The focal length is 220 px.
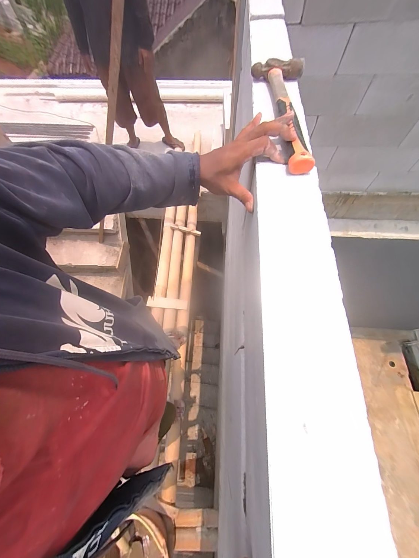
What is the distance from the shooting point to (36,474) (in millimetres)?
193

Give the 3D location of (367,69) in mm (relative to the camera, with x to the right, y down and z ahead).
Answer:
(887, -1189, 1256)

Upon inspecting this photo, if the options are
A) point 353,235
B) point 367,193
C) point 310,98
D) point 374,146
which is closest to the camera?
point 310,98

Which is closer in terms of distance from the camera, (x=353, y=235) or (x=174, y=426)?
(x=174, y=426)

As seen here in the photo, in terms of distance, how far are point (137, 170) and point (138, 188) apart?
0.03 metres

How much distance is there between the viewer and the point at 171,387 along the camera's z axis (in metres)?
1.37

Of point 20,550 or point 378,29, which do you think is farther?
point 378,29

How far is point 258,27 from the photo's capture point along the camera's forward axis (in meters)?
0.69

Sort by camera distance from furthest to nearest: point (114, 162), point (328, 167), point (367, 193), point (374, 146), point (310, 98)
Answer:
point (367, 193) → point (328, 167) → point (374, 146) → point (310, 98) → point (114, 162)

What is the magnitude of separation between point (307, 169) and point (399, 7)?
1483mm

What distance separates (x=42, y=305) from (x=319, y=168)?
7.327 feet

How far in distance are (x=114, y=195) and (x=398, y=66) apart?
1.80 m

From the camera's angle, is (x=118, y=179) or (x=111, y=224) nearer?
(x=118, y=179)

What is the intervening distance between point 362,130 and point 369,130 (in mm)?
47

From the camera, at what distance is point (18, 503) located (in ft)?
0.57

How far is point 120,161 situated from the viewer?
36.5cm

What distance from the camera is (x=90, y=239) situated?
241.0 cm

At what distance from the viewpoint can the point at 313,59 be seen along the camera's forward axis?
1.22 m

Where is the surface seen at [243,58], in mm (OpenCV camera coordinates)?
(141, -958, 947)

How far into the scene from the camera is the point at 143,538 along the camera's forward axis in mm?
1145

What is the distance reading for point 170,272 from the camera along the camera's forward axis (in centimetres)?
172.3

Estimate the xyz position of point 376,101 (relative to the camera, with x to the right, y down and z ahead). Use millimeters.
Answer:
(1045, -1121, 1405)

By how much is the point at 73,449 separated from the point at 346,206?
8.963 ft
